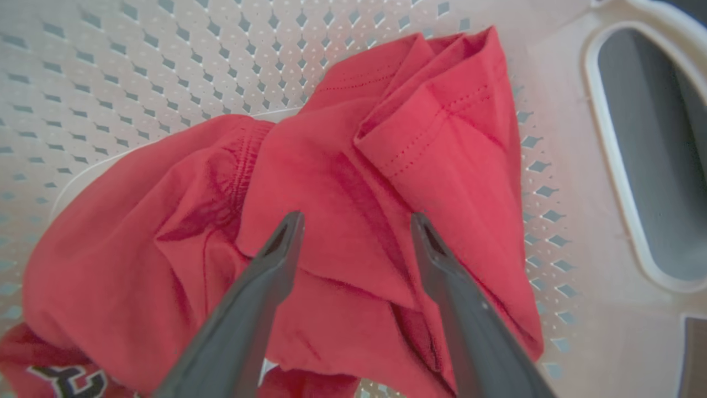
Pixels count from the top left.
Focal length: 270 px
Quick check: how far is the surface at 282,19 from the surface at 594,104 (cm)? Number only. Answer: 14.0
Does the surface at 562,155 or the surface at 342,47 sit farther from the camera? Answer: surface at 342,47
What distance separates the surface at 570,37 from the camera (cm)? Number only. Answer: 9.6
